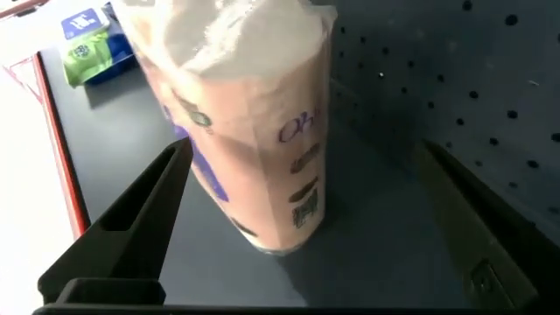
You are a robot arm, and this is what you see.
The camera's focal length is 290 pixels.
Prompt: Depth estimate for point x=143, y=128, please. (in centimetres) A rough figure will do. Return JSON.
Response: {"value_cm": 37}

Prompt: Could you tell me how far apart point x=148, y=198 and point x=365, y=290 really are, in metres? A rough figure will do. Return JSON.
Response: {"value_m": 0.19}

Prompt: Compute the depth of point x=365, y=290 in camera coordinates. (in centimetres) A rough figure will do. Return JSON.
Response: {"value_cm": 22}

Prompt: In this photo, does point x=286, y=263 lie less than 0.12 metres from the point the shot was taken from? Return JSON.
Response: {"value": false}

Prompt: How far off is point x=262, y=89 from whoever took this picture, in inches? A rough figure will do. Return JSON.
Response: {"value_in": 5}

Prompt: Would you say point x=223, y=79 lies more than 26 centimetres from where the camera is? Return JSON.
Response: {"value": false}

